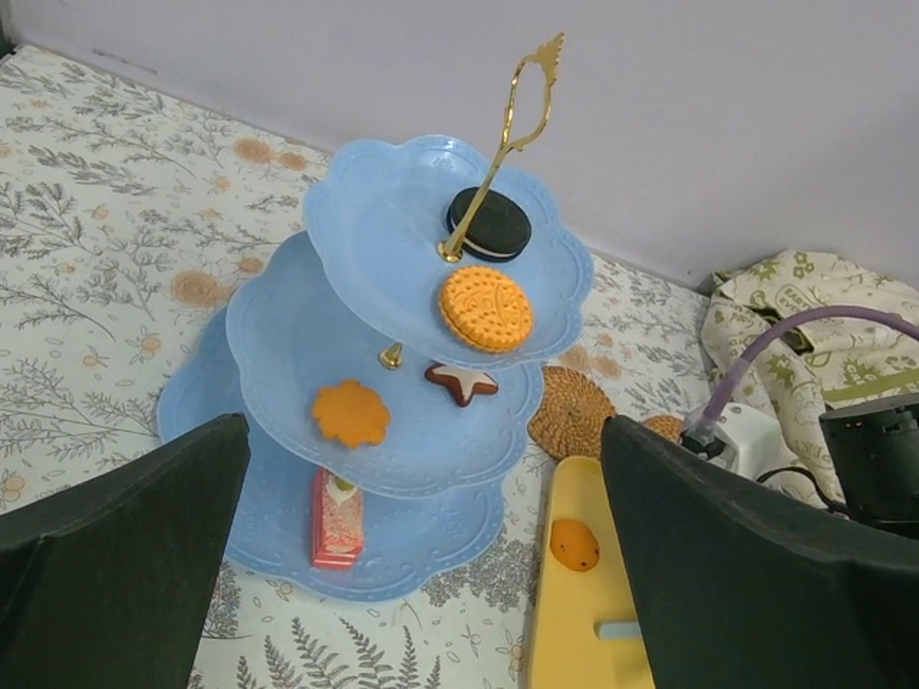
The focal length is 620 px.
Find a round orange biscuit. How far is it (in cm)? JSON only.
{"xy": [484, 305], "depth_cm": 29.5}
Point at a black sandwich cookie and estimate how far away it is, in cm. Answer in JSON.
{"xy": [497, 236], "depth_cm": 32.7}
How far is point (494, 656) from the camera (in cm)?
41.1
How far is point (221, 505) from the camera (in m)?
0.131
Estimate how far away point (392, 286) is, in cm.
29.6
